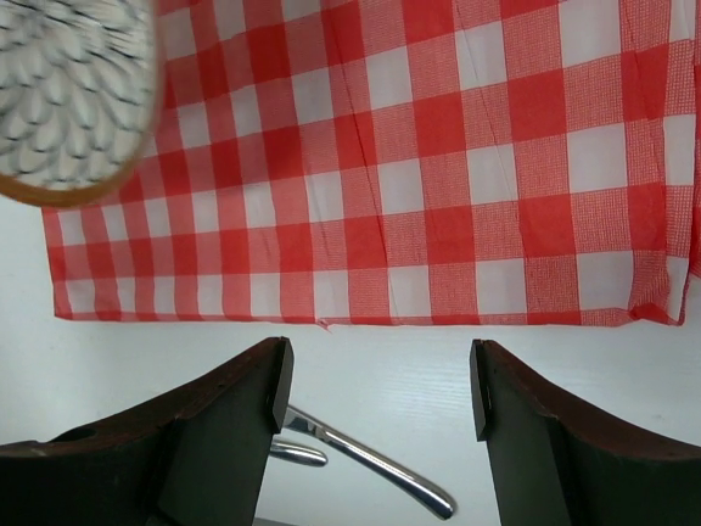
Quick check: fingertips to the silver utensil @ (x=424, y=490), along the approach axis, how far? Answer in a sentence.
That'd be 2.8 centimeters.

how far from the cloth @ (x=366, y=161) are the gripper tips right now
Answer in a sentence.
The gap is 18.1 centimeters.

